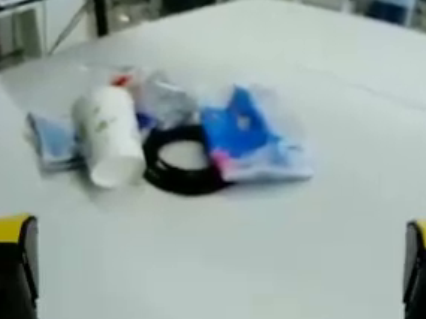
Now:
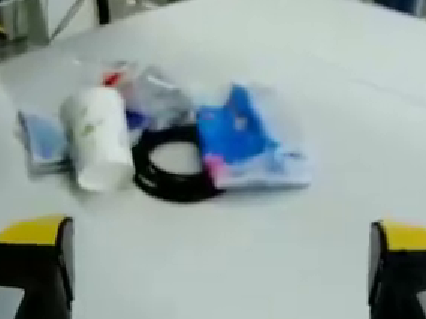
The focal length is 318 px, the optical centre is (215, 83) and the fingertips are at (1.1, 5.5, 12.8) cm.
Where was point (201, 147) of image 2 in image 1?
[206, 145]
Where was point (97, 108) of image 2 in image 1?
[110, 107]
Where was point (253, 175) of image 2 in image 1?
[259, 168]
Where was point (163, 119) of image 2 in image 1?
[169, 120]
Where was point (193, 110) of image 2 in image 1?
[197, 111]
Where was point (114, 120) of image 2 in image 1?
[125, 118]
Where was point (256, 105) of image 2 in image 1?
[258, 105]
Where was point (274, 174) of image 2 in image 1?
[279, 166]
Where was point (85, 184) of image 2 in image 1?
[98, 180]
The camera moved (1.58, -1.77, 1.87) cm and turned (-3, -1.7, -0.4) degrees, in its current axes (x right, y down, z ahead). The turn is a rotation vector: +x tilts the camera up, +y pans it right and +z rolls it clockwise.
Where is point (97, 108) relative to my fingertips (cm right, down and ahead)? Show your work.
Same point in image 1: (110, 107)
Lens distortion: small
Without the rotation = (110, 107) rotated by (3, 1.7, 0.4) degrees = (121, 89)
Shift in x = 121 − 97 = 24 px
Pixels from centre = 121 − 215 = -94 px
Depth = (focal length × move right − pixels from centre × move ahead) ÷ shift = (318 × 1.58 − (-94) × 1.87) ÷ 24 = (502.44 − (-175.78)) ÷ 24 = 678.22 ÷ 24 = 28.3 cm
Right of the camera ≈ -11.0 cm
Down from the camera ≈ 2.3 cm
Offset = (right, down, depth) − fingertips = (-11.0, 2.3, 28.3) − (1.1, 5.5, 12.8) = (-12.1, -3.2, 15.5) cm
Between the fingers? no
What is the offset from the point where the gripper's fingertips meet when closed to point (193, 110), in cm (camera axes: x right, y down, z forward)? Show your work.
Same point in image 1: (197, 111)
Lens distortion: small
Without the rotation = (197, 111) rotated by (3, 1.7, 0.4) degrees = (206, 94)
Shift in y = 94 − 110 = -16 px
Pixels from centre = 94 − 83 = 11 px
Depth = (focal length × move down − pixels from centre × move ahead) ÷ shift = (318 × (-1.77) − 11 × 1.87) ÷ (-16) = (-562.86 − 20.57) ÷ (-16) = -583.43 ÷ (-16) = 36.5 cm
Right of the camera = (x − centre x) × depth ÷ focal length = (193 − 215) × 36.5 ÷ 318 = -2.5 cm
Down from the camera = (y − centre y) × depth ÷ focal length = (110 − 83) × 36.5 ÷ 318 = 3.1 cm
Offset = (right, down, depth) − fingertips = (-2.5, 3.1, 36.5) − (1.1, 5.5, 12.8) = (-3.6, -2.4, 23.7) cm
Between the fingers? no
